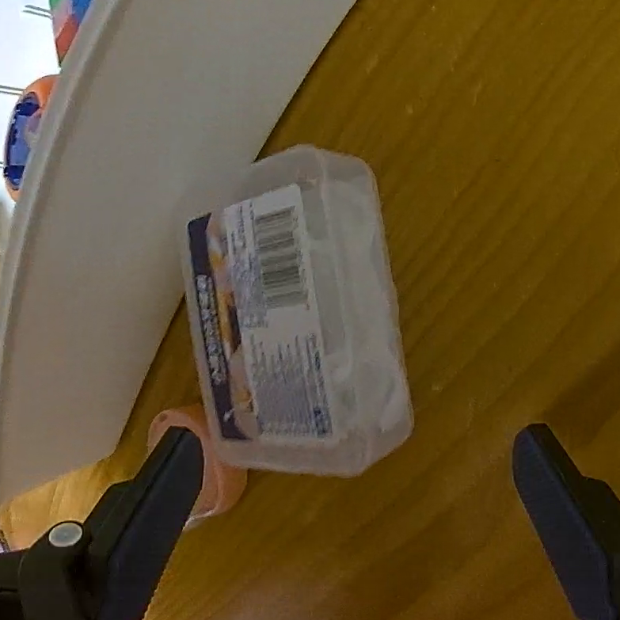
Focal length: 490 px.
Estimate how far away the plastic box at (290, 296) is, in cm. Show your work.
Actual size ≈ 8.7 cm
Edge pixels: (270, 156), (316, 475)
Size in pixels = √((316 − 270)² + (475 − 156)²) = 322 px
Depth = focal length × actual size ÷ size in pixels = 490 × 8.7 ÷ 322 = 13.2 cm
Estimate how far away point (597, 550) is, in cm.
6.3
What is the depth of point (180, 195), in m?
0.15
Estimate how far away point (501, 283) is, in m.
0.13
